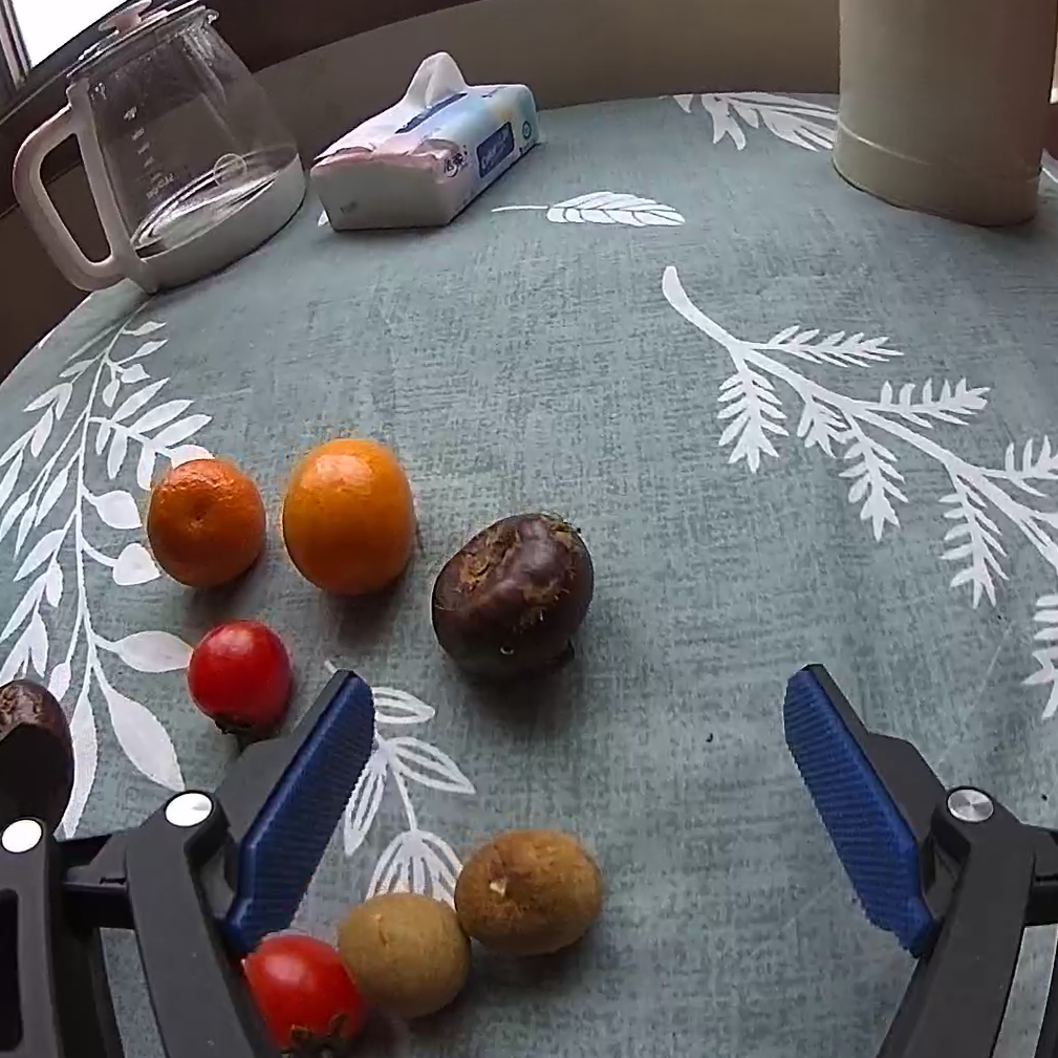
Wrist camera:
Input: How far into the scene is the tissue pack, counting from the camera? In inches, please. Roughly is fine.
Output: 12
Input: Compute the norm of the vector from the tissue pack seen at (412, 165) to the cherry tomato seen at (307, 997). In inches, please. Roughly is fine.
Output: 14
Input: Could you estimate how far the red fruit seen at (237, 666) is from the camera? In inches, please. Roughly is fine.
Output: 6
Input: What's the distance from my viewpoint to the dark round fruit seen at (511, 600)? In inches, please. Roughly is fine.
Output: 5
